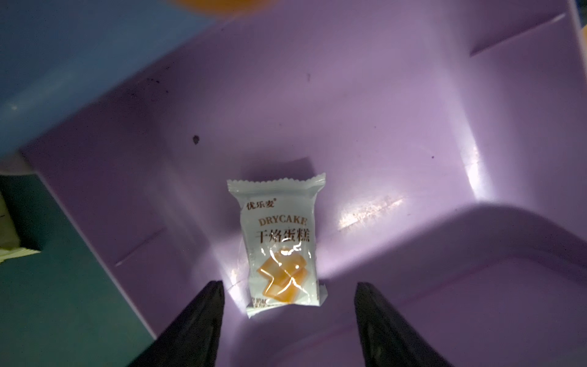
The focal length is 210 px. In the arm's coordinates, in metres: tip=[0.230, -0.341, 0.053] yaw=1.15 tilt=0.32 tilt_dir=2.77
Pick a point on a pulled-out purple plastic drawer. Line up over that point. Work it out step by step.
Pulled-out purple plastic drawer: pixel (426, 100)
Spot straight below the gripper: (291, 268)
Error right in the image ≈ 0.075 m
Error up in the image ≈ 0.087 m
Image right, in the arm's axes = (cos(yaw), sin(yaw)) = (cos(1.15), sin(1.15)) = (0.408, 0.913)
Image up, in the arm's axes = (-sin(yaw), cos(yaw)) = (-0.913, 0.408)
Move = error right × image right + error up × image up = 0.075 × (0.408, 0.913) + 0.087 × (-0.913, 0.408) = (-0.049, 0.104) m
New position = tip + move = (0.230, -0.341) + (-0.049, 0.104) = (0.181, -0.237) m
Length of the move = √((-0.049)² + 0.104²) = 0.115 m
Lined up before the move (within 0.02 m)? 0.115 ≥ 0.02, so no
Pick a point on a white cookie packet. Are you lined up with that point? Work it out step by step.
White cookie packet: pixel (278, 226)
Spot straight below the gripper: (291, 268)
Error right in the image ≈ -0.007 m
Error up in the image ≈ 0.024 m
Image right, in the arm's axes = (cos(yaw), sin(yaw)) = (cos(1.15), sin(1.15)) = (0.408, 0.913)
Image up, in the arm's axes = (-sin(yaw), cos(yaw)) = (-0.913, 0.408)
Move = error right × image right + error up × image up = -0.007 × (0.408, 0.913) + 0.024 × (-0.913, 0.408) = (-0.025, 0.003) m
New position = tip + move = (0.230, -0.341) + (-0.025, 0.003) = (0.205, -0.338) m
Length of the move = √((-0.025)² + 0.003²) = 0.025 m
Lined up (within 0.02 m)? 0.025 ≥ 0.02, so no
